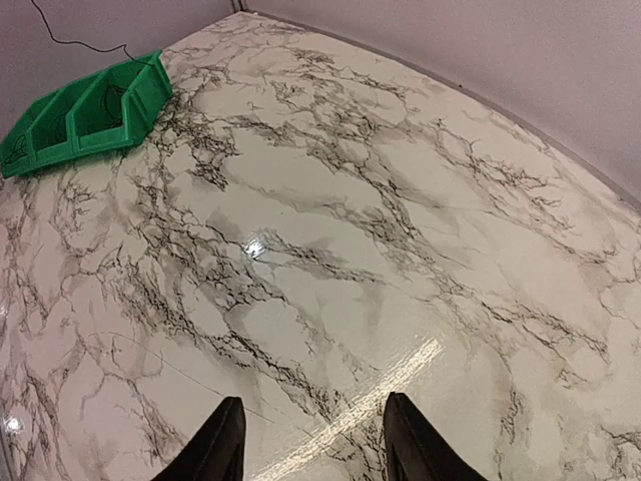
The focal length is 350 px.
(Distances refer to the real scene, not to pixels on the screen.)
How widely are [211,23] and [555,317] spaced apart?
3.101 feet

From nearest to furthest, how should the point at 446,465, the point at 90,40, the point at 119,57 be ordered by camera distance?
the point at 446,465, the point at 90,40, the point at 119,57

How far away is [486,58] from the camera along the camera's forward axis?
363mm

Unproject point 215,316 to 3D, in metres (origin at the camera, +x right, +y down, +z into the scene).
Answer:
(-0.083, 0.067, 0.285)

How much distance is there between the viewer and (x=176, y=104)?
499mm

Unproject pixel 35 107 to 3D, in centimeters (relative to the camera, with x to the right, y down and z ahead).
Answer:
(-57.8, -27.2, 52.5)

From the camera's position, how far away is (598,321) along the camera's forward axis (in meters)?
0.218

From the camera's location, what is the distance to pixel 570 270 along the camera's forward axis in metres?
0.249

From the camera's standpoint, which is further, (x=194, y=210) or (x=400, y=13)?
(x=400, y=13)

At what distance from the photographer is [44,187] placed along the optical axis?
46.2cm

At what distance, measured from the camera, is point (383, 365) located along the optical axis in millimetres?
241

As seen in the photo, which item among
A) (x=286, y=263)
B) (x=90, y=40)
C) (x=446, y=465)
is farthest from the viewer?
(x=90, y=40)

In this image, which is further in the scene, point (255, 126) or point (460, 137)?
point (255, 126)

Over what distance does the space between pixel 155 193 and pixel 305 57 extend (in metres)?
0.323

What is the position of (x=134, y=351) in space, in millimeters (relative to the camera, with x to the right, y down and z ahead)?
(-162, 104, 277)

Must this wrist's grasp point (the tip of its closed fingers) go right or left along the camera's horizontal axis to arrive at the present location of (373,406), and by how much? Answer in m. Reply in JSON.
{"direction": "right", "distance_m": 0.042}

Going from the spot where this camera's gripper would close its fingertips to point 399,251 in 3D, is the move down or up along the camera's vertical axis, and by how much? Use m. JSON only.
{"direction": "up", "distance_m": 0.041}

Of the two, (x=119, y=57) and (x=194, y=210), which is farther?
(x=119, y=57)

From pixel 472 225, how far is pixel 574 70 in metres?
0.223

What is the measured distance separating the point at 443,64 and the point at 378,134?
0.595ft

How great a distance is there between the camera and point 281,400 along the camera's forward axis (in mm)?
238

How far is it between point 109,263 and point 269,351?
21.6 cm

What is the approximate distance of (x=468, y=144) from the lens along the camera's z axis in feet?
1.143

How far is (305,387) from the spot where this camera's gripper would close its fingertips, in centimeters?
15.9

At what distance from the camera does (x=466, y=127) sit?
365mm

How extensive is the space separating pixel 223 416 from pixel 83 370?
29.1cm

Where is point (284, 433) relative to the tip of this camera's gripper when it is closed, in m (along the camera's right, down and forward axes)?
(-0.021, 0.090, 0.130)
